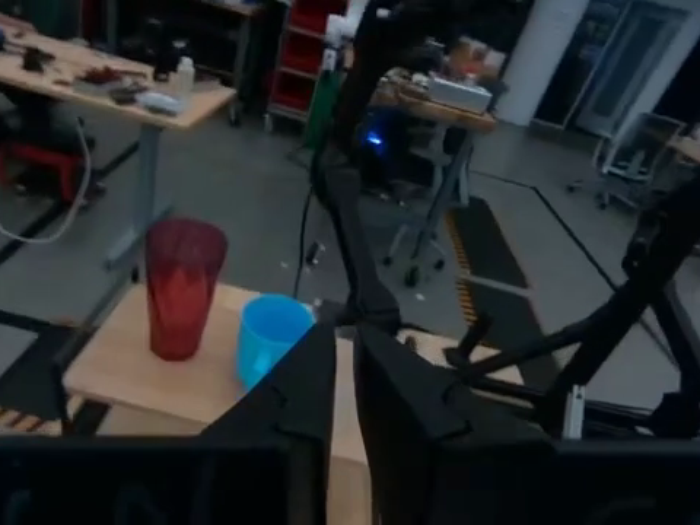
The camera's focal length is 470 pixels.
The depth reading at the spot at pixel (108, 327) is 0.58 meters.
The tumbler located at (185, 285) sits 0.50 meters from the camera.
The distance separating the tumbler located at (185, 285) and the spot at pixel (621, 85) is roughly 6.25 meters.
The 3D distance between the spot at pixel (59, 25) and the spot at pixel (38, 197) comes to 1.29 meters.
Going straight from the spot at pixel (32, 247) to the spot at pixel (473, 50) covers 2.86 meters.
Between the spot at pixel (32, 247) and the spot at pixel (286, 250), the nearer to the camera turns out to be the spot at pixel (32, 247).
